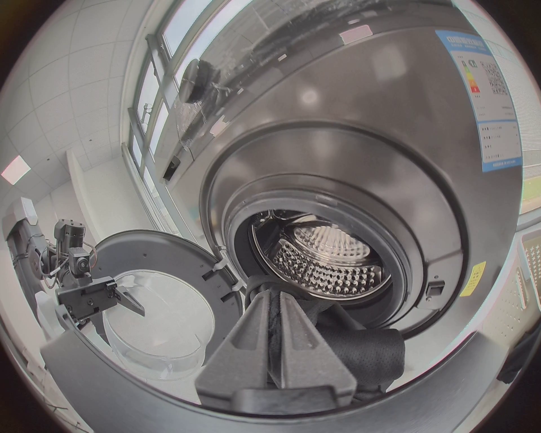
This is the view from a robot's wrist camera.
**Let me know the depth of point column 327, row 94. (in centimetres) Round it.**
about 9cm

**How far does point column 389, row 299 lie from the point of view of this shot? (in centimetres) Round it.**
about 18cm

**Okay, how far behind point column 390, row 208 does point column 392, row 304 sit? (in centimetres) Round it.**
about 4cm

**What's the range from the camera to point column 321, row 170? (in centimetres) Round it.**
about 13cm

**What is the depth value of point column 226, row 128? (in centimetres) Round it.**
about 15cm

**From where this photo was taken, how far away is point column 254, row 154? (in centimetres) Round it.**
about 15cm

